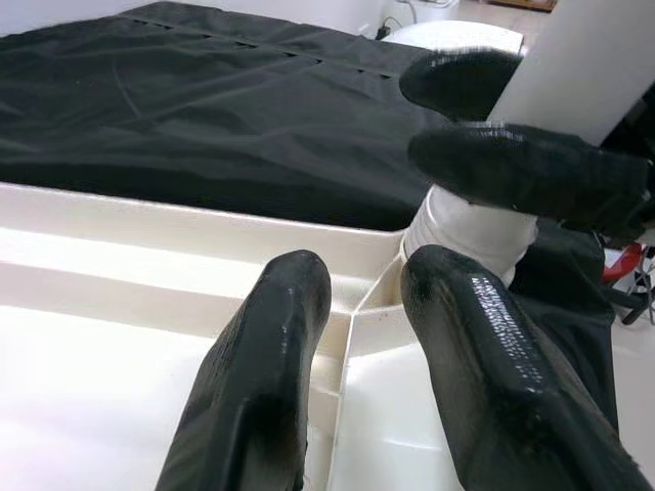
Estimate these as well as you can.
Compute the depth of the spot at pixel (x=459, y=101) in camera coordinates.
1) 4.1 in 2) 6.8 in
2
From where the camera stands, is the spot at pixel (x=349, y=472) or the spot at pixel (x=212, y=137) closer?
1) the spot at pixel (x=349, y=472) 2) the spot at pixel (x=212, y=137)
1
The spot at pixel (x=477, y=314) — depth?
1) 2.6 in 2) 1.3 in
1
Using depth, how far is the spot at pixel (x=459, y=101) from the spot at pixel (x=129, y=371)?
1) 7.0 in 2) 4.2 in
1
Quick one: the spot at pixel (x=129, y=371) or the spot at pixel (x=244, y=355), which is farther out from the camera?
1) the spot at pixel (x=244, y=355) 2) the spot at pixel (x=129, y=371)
2
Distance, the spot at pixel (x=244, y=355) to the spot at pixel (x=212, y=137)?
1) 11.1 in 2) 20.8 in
1
